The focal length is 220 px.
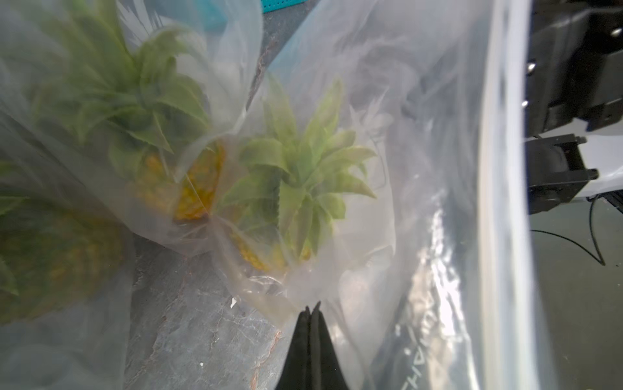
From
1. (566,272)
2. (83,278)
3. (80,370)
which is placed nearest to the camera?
(83,278)

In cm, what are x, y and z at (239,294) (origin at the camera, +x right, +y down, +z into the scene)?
(-8.7, 11.4, 27.2)

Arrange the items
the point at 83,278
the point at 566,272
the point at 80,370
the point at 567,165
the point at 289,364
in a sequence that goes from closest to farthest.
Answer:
the point at 289,364 < the point at 83,278 < the point at 80,370 < the point at 567,165 < the point at 566,272

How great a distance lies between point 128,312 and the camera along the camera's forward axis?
23.9 centimetres

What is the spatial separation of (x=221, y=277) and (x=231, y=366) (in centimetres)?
9.2

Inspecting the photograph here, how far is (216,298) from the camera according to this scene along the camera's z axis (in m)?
0.264

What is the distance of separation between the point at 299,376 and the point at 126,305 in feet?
0.907

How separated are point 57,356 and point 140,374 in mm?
78

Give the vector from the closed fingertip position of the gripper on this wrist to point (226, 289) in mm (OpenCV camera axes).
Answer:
(-103, 56, 175)

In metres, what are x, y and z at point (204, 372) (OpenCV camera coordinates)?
(-0.116, 0.182, 0.240)

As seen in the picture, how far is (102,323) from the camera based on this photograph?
23.0cm

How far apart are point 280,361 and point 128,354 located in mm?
163

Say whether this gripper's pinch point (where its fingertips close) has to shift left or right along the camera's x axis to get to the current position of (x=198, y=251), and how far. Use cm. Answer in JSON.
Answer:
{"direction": "left", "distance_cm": 13.9}

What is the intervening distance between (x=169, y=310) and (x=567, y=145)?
517 millimetres

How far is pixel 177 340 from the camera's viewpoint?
243 mm

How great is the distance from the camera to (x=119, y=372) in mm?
222

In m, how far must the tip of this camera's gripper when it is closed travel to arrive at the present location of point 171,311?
0.232

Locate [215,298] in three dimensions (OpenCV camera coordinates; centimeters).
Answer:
(-11.4, 11.5, 26.4)

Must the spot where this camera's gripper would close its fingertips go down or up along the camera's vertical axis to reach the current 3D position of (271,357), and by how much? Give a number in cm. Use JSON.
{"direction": "down", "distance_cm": 12.9}

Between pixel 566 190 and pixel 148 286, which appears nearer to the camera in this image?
pixel 148 286

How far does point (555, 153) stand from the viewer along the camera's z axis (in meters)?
0.274

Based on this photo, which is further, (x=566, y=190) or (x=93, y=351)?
(x=566, y=190)

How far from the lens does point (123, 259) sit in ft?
0.770

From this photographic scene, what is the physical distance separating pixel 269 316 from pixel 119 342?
0.157 metres

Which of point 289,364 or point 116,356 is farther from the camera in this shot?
point 116,356

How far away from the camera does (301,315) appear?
87 millimetres

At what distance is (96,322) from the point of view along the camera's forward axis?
228 millimetres
